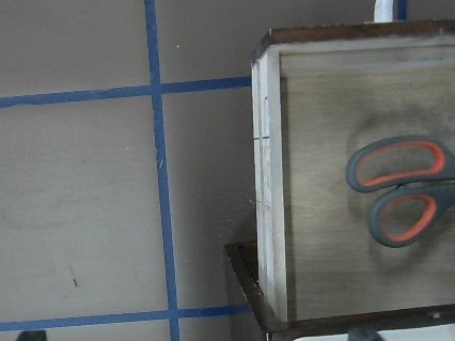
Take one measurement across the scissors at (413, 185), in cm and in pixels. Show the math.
True size ≈ 7.4 cm
Endpoints: (392, 138), (432, 226)
Apparent size = √((432 − 392)² + (226 − 138)²) = 97 px
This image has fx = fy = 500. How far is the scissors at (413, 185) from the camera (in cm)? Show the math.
Depth = focal length × true size / apparent size = 500 × 7.4 / 97 = 38.1 cm
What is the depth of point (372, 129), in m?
0.38
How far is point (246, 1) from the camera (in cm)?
47.4
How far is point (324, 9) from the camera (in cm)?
47.5
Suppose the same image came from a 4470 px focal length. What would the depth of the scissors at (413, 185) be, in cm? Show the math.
Depth = focal length × true size / apparent size = 4470 × 7.4 / 97 = 341.0 cm
